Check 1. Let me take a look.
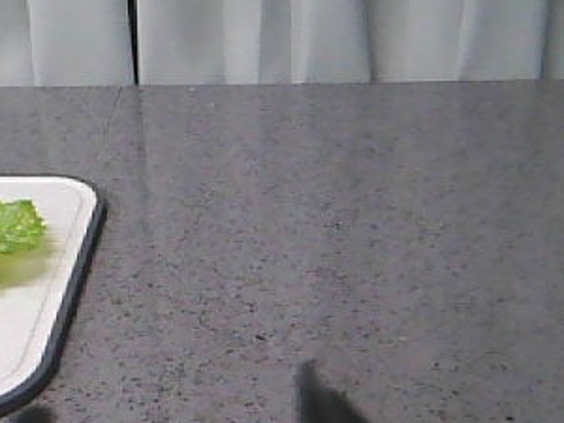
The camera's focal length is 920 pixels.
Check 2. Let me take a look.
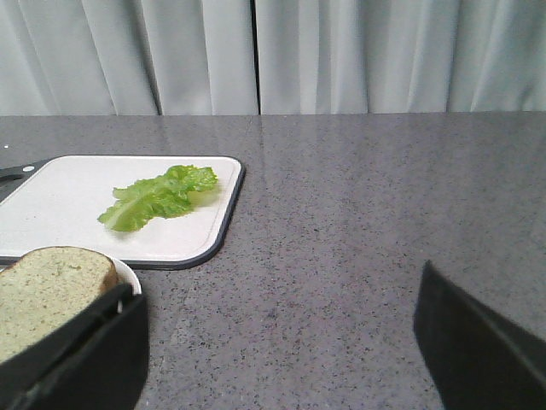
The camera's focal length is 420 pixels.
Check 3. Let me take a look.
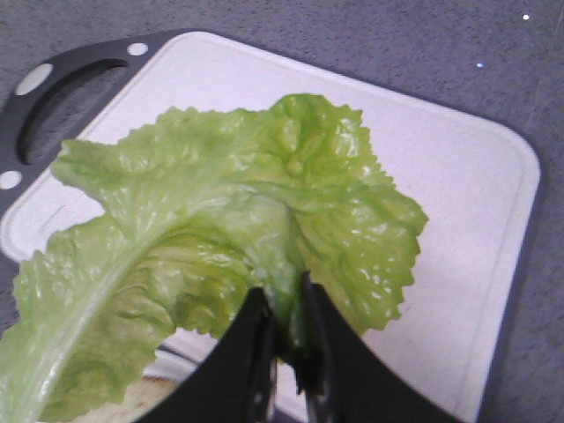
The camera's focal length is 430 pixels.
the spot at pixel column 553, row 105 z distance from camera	32 cm
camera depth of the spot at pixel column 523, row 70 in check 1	80 cm
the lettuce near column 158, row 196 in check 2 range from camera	52 cm
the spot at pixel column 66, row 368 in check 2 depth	8 cm
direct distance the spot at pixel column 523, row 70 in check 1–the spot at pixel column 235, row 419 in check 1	48 cm
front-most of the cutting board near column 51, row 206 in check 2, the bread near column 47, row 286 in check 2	the bread
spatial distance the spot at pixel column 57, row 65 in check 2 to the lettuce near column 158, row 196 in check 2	43 cm
